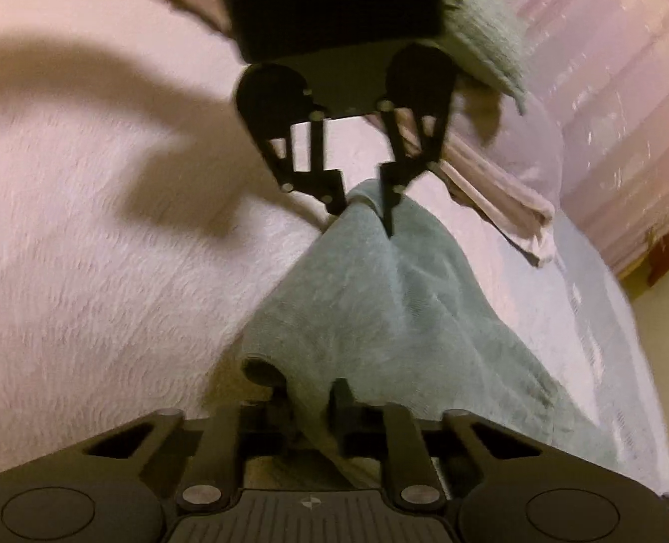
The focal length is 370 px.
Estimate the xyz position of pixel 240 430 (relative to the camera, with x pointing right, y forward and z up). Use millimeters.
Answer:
(-21, 77, -37)

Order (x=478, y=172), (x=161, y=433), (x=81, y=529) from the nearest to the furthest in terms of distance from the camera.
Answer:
(x=81, y=529) < (x=161, y=433) < (x=478, y=172)

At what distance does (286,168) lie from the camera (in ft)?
0.68

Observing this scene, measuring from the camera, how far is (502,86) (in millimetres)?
390

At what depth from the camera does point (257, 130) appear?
184 millimetres

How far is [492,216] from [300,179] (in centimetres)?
32.0

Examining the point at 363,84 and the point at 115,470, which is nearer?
the point at 115,470

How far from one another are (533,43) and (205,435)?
1646 mm

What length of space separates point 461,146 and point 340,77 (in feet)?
1.01

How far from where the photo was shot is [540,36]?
107.8 cm

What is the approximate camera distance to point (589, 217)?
146.1cm

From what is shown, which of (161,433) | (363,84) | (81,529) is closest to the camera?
(81,529)

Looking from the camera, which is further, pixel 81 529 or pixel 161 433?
pixel 161 433

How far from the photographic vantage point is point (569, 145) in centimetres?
131.2

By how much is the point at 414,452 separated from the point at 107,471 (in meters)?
0.06

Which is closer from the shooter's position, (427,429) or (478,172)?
(427,429)

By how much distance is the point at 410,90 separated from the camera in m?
0.17

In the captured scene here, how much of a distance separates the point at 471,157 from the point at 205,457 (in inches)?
18.05

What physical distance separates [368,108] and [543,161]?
15.87 inches

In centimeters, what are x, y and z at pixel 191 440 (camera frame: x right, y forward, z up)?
(-3.3, 7.5, -4.0)

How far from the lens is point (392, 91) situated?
0.18 meters

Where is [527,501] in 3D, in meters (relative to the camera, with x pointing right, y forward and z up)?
(0.035, 0.048, -0.039)

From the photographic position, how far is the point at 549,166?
0.47 meters
